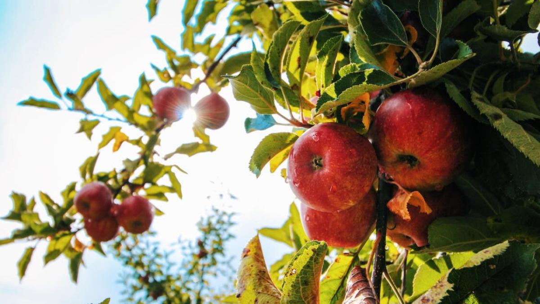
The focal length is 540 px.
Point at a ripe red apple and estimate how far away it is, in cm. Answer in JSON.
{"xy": [421, 138], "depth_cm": 42.0}
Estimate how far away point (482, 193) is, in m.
0.454
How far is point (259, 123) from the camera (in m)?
0.495
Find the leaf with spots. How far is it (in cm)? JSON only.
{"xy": [304, 274], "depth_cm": 35.8}
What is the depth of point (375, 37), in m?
0.428
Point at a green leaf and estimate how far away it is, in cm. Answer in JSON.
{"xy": [353, 88], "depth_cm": 38.6}
